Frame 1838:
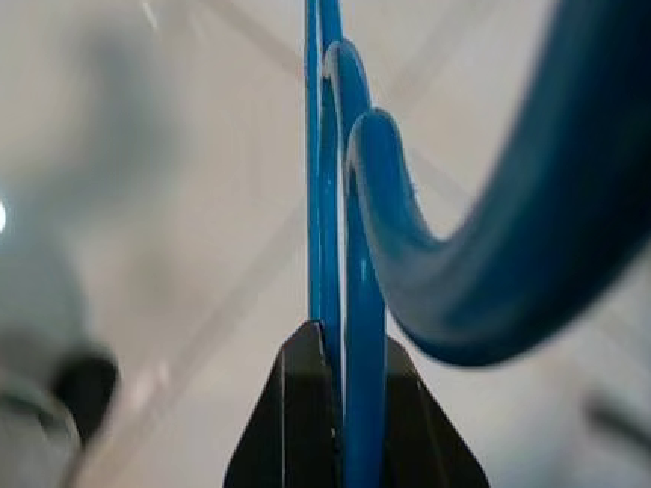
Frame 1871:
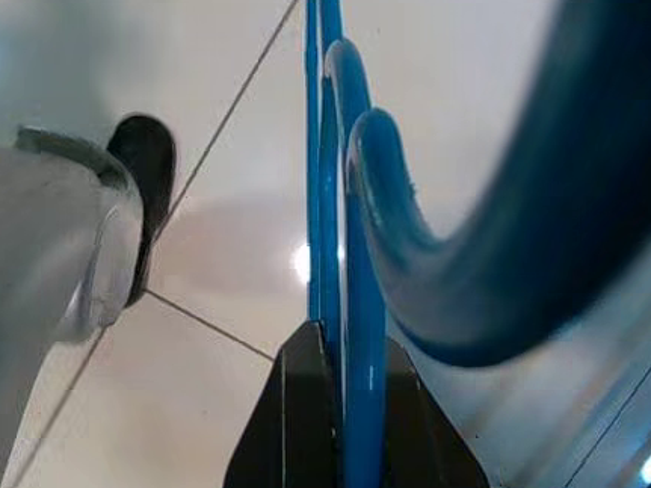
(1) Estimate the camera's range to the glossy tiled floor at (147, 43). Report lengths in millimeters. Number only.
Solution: 554
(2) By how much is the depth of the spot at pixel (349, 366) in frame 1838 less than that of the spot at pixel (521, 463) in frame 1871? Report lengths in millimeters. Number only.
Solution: 627
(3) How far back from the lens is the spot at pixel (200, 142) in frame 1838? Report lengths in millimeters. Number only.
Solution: 658
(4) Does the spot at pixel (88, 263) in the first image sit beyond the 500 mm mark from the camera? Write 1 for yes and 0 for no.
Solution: 1
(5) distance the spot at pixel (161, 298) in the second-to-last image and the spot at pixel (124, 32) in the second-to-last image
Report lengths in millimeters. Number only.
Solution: 291
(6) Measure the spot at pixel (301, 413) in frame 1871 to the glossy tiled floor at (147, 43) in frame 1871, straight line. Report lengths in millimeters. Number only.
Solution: 545
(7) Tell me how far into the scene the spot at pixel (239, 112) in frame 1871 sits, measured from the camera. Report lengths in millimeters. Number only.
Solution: 585
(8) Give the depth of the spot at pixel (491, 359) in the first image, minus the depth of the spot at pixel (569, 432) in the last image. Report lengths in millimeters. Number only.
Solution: -641
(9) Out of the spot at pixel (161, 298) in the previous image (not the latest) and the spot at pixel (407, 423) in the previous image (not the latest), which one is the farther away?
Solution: spot at pixel (161, 298) in the previous image (not the latest)
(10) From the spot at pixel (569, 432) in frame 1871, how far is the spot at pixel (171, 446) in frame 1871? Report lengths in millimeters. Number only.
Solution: 443
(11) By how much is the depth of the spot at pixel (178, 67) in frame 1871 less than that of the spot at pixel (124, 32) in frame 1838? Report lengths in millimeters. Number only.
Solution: 94
